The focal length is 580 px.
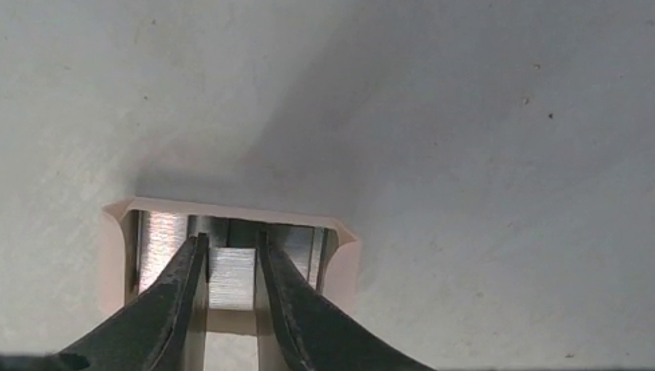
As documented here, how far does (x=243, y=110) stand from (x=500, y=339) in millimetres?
98

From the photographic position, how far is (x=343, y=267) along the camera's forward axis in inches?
5.63

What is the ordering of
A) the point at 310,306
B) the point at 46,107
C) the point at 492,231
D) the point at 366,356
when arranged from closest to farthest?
the point at 366,356, the point at 310,306, the point at 46,107, the point at 492,231

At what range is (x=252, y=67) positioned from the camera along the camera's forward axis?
0.14 m

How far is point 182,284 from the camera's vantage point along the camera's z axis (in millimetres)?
106

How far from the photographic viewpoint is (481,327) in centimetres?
17.1

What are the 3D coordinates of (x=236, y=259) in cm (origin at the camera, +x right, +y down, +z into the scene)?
(-2.5, 2.0, 15.2)

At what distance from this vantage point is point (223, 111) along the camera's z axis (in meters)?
0.14

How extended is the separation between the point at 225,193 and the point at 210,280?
2.4 cm

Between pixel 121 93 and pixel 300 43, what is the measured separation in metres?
0.05

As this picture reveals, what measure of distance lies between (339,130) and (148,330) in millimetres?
80

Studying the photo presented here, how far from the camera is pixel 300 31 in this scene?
5.55 inches

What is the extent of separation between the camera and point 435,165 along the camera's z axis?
15.4 cm

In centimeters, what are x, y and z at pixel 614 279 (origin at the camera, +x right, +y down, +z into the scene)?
(7.6, 2.5, 16.9)

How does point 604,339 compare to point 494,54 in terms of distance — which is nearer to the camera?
point 494,54

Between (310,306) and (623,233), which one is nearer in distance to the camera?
(310,306)

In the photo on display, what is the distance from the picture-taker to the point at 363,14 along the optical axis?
0.462 ft
